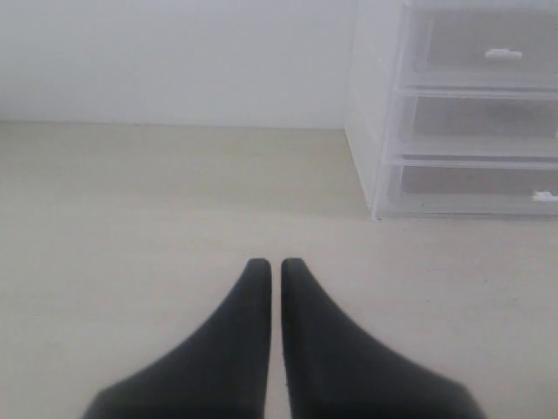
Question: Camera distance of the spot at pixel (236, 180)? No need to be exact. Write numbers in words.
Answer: Fifty-five centimetres

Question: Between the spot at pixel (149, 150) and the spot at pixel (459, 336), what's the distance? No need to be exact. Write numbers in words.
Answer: Forty-six centimetres

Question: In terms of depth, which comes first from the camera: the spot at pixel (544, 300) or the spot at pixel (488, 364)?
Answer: The spot at pixel (488, 364)

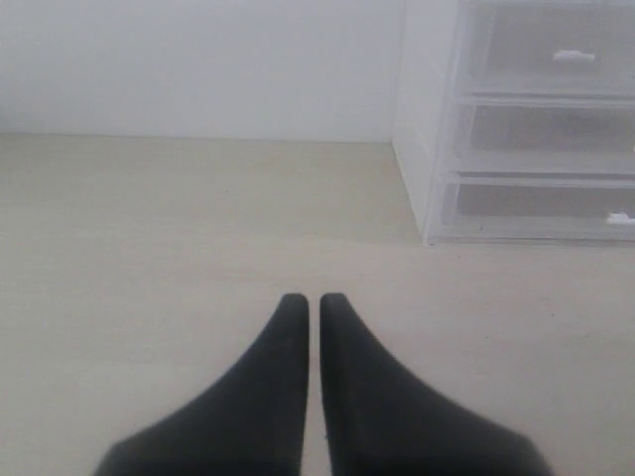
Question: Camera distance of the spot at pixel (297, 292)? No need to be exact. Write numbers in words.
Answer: Forty-two centimetres

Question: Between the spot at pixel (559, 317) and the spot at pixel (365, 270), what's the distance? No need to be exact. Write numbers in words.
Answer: Sixteen centimetres

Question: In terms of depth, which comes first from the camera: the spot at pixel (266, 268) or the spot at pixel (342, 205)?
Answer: The spot at pixel (266, 268)

